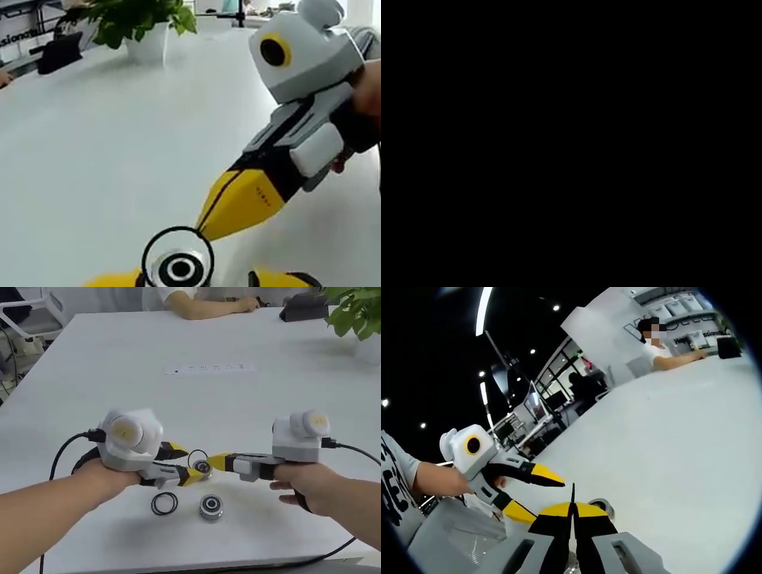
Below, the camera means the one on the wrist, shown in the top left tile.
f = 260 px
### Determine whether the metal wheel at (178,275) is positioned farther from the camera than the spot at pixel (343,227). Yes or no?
no

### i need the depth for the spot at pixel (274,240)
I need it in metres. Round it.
0.20 metres

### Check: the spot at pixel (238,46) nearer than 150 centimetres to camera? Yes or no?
yes

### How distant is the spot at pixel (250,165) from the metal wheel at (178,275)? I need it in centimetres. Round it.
9 centimetres

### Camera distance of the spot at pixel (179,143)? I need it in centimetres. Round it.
35 centimetres

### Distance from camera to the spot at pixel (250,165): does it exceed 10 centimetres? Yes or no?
yes

